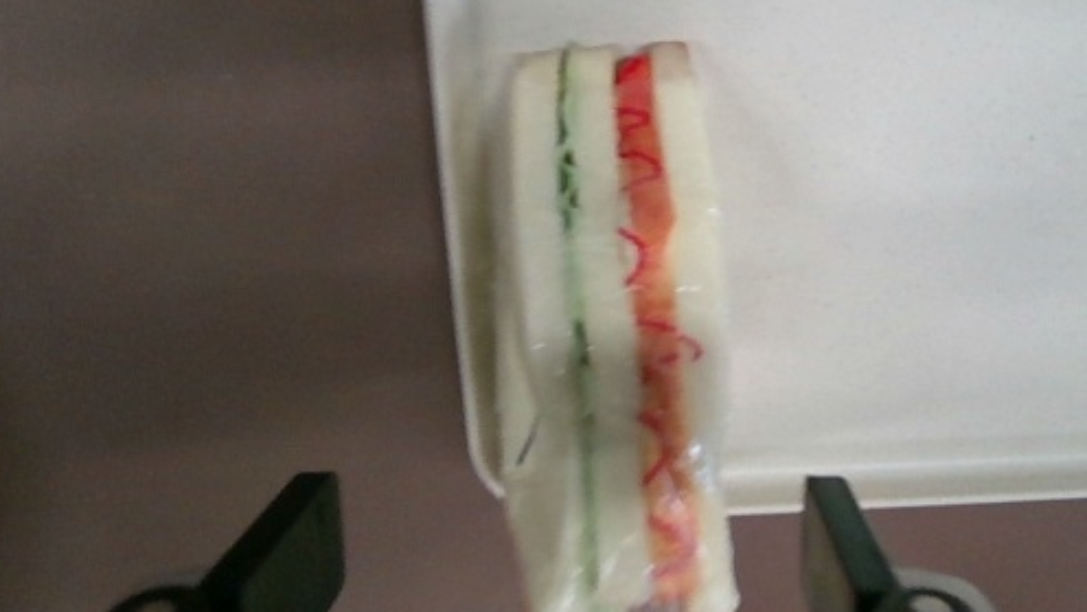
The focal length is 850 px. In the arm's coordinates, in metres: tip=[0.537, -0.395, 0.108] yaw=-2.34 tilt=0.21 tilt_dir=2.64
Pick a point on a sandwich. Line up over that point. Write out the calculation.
Sandwich: at (610, 363)
Going straight down, the gripper lands at: (579, 395)
Error right in the image ≈ 0.007 m
Error up in the image ≈ 0.004 m
Image right, in the arm's axes = (cos(yaw), sin(yaw)) = (cos(-2.34), sin(-2.34)) = (-0.696, -0.718)
Image up, in the arm's axes = (-sin(yaw), cos(yaw)) = (0.718, -0.696)
Move = error right * image right + error up * image up = 0.007 * (-0.696, -0.718) + 0.004 * (0.718, -0.696) = (-0.002, -0.008) m
Target = tip + move = (0.537, -0.395) + (-0.002, -0.008) = (0.535, -0.403) m
Distance to move = sqrt((-0.002)^2 + (-0.008)^2) = 0.008 m
Lined up before moving (within 0.02 m)? 0.008 < 0.02, so yes
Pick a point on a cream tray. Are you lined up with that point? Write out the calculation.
Cream tray: at (987, 12)
Going straight down, the gripper lands at: (579, 395)
Error right in the image ≈ 0.117 m
Error up in the image ≈ 0.076 m
Image right, in the arm's axes = (cos(yaw), sin(yaw)) = (cos(-2.34), sin(-2.34)) = (-0.696, -0.718)
Image up, in the arm's axes = (-sin(yaw), cos(yaw)) = (0.718, -0.696)
Move = error right * image right + error up * image up = 0.117 * (-0.696, -0.718) + 0.076 * (0.718, -0.696) = (-0.027, -0.137) m
Target = tip + move = (0.537, -0.395) + (-0.027, -0.137) = (0.510, -0.532) m
Distance to move = sqrt((-0.027)^2 + (-0.137)^2) = 0.140 m
Lined up (within 0.02 m)? 0.140 >= 0.02, so no
